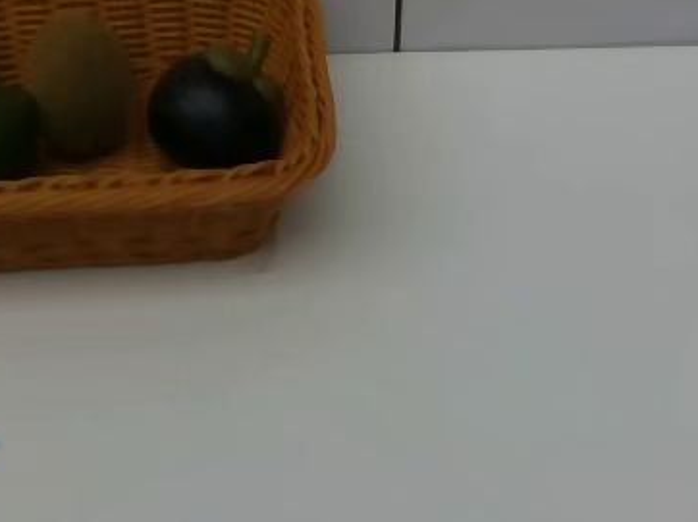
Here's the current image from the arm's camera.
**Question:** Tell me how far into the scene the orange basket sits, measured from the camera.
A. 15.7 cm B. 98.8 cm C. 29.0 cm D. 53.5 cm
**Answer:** D

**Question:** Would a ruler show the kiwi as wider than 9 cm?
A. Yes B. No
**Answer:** B

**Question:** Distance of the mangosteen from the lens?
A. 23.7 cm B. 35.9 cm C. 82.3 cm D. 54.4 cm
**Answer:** D

